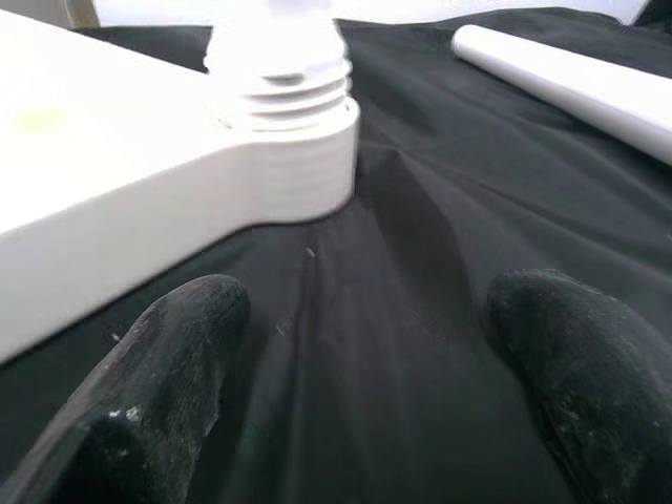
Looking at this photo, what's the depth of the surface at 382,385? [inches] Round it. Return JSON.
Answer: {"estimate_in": 4}
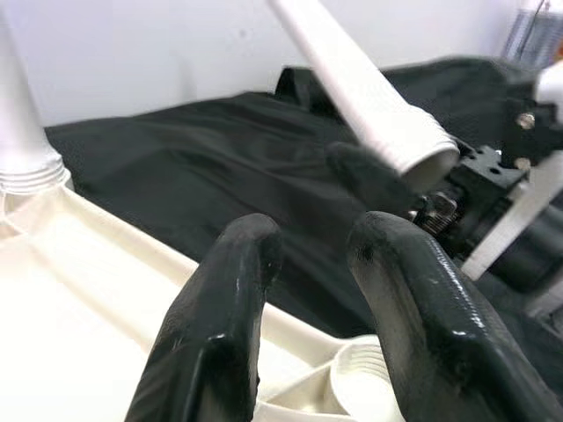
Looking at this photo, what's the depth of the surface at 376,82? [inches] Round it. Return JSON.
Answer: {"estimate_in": 9}
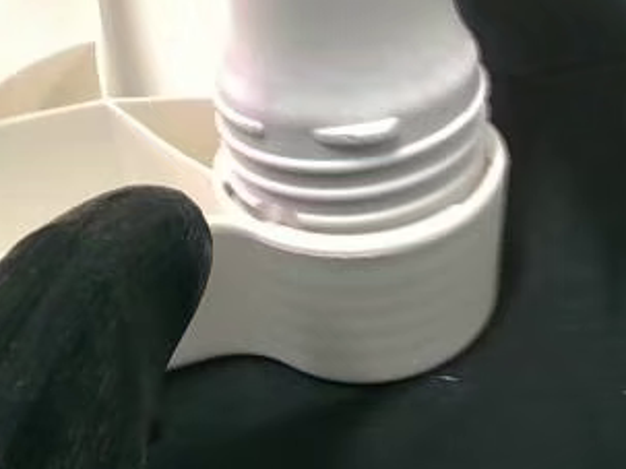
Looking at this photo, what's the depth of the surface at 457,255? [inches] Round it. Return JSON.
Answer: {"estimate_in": 5}
